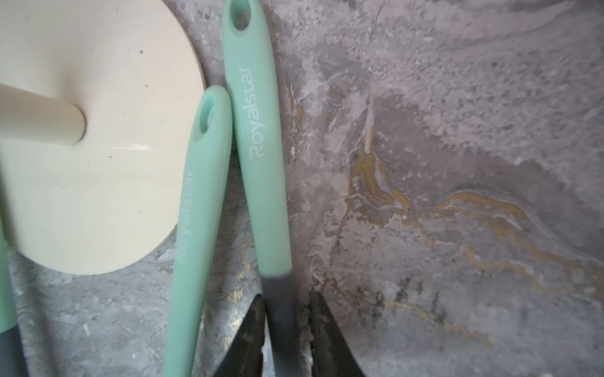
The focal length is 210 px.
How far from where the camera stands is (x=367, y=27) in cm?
9.0

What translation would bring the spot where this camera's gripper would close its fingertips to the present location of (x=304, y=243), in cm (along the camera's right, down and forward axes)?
(0.6, -2.6, 0.3)

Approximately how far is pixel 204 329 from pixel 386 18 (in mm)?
159

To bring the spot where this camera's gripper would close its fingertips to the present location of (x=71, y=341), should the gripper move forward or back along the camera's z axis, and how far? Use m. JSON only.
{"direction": "forward", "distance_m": 0.021}

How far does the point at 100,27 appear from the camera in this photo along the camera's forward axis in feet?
0.329

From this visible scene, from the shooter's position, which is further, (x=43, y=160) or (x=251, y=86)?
(x=43, y=160)

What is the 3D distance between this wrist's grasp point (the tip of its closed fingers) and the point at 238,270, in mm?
29

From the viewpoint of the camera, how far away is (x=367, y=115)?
3.63 inches

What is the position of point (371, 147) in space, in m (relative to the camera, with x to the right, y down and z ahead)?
(0.036, -0.016, 0.093)

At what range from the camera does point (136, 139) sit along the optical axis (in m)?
0.100

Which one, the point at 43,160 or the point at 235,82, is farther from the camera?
the point at 43,160

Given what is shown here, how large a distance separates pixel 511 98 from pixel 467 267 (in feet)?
0.222

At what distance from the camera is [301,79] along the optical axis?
3.72 inches

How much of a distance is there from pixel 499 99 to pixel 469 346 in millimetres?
99

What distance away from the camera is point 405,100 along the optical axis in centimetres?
9.0

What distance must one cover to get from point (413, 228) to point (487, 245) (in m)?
0.030

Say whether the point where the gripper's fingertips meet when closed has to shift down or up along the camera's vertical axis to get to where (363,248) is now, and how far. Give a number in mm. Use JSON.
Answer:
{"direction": "up", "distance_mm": 24}

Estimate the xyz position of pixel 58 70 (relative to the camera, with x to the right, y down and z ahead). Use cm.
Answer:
(-11.4, -5.4, 10.4)

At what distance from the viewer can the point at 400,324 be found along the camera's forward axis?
0.095 m

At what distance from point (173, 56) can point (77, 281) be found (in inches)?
4.79

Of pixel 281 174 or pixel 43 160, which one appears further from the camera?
pixel 43 160

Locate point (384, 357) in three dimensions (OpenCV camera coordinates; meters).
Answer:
(0.043, 0.073, 0.096)

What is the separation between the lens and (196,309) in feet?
0.292

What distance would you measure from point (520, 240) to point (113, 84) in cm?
19.2

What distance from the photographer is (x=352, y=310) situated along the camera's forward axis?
0.097 meters
